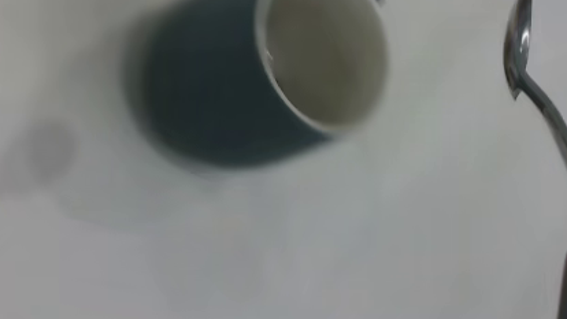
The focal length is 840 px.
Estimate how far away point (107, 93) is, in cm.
38.8
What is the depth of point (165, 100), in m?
0.379
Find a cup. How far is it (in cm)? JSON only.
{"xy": [265, 66], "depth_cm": 33.3}
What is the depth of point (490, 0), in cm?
63.0
